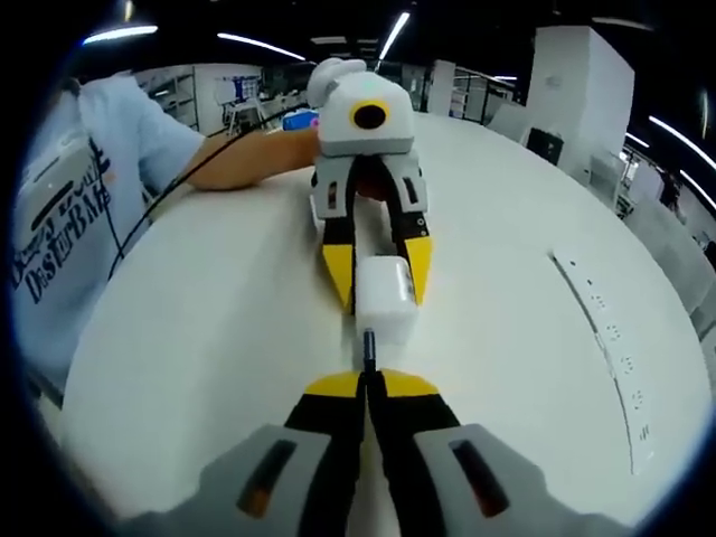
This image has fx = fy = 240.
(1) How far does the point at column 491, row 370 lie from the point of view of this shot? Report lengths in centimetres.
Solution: Close to 13.6 cm.
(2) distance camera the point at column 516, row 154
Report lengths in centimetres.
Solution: That's 71.0 cm.
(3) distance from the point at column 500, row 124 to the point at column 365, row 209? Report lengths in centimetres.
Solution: About 165.3 cm apart.
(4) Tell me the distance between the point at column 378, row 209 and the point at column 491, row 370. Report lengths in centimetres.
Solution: I'd say 21.5 cm.
